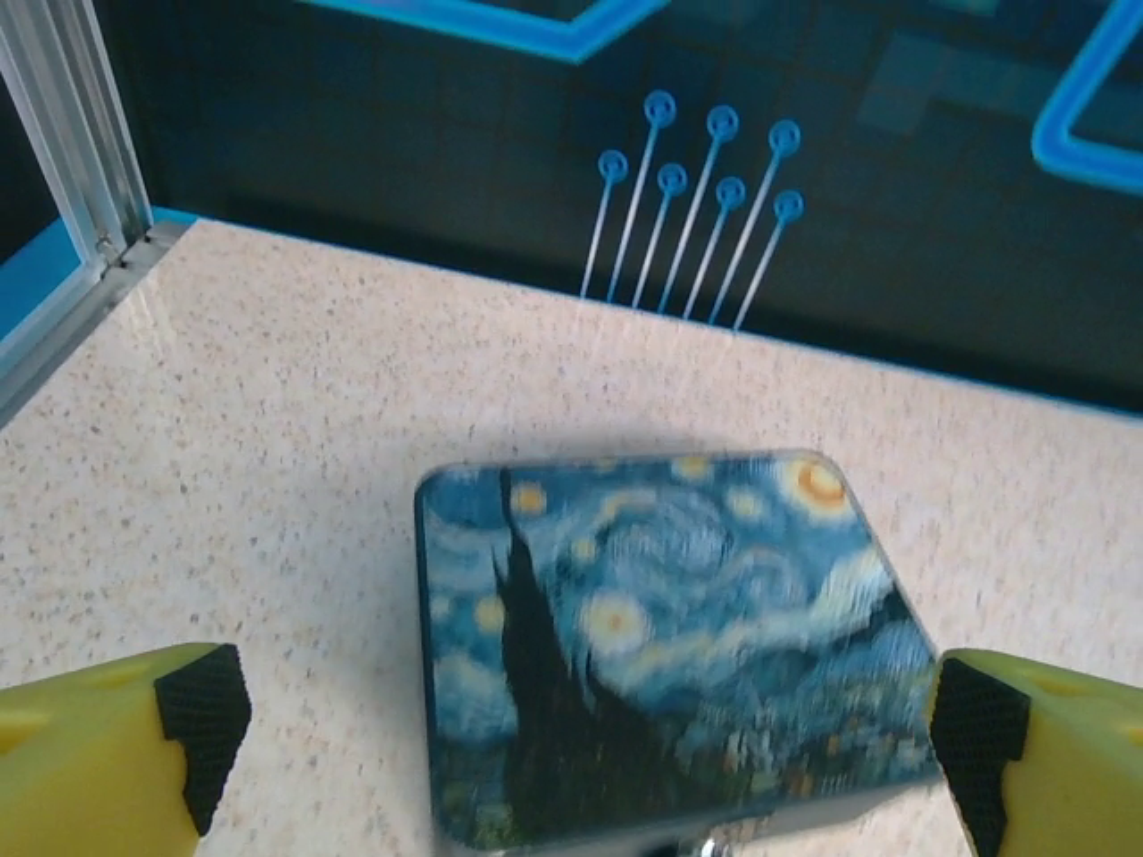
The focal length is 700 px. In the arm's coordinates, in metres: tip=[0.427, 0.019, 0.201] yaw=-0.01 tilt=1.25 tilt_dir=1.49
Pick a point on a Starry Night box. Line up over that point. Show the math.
Starry Night box: at (675, 647)
Where the gripper would land: below the image
Offset right in the image: about 0.053 m
Offset up in the image: about 0.066 m
Image right, in the arm's axes = (cos(yaw), sin(yaw)) = (cos(-0.01), sin(-0.01)) = (1.000, -0.010)
Image up, in the arm's axes = (-sin(yaw), cos(yaw)) = (0.010, 1.000)
Move = offset right * image right + offset up * image up = 0.053 * (1.000, -0.010) + 0.066 * (0.010, 1.000) = (0.054, 0.065) m
Target = tip + move = (0.427, 0.019) + (0.054, 0.065) = (0.481, 0.084) m
Distance to move = sqrt(0.054^2 + 0.065^2) = 0.085 m
Lined up already (within 0.02 m)? 0.085 >= 0.02, so no
